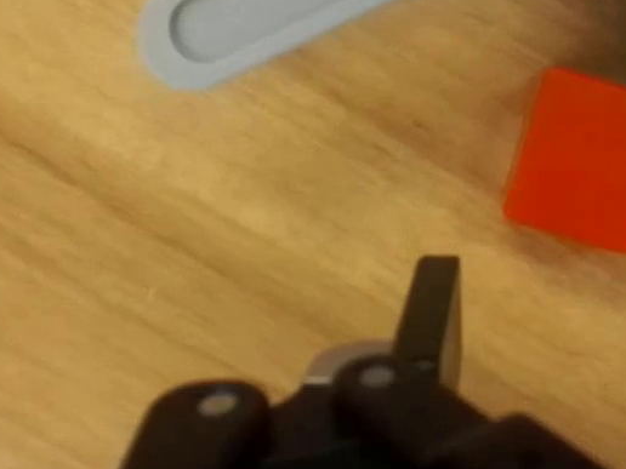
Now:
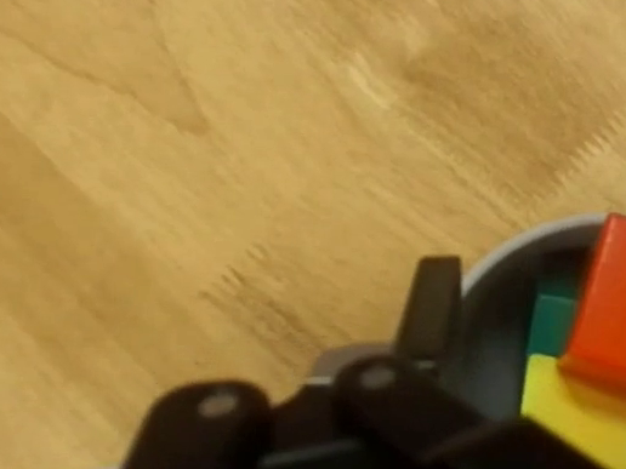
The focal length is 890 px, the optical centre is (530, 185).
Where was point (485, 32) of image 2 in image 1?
out of view
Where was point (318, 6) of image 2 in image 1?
out of view
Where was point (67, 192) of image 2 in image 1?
out of view
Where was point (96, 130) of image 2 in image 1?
out of view
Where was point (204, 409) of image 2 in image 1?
on the gripper
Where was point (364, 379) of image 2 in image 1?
on the gripper
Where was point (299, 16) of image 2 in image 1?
out of view
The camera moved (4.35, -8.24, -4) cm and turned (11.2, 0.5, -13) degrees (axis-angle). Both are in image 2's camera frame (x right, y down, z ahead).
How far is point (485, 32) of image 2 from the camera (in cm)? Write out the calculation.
Same point in image 1: out of view, so can't triangulate
Depth by eye ≈ 26.7 cm
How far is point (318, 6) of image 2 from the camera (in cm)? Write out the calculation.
Same point in image 1: out of view, so can't triangulate
Depth by eye ≈ 26.6 cm
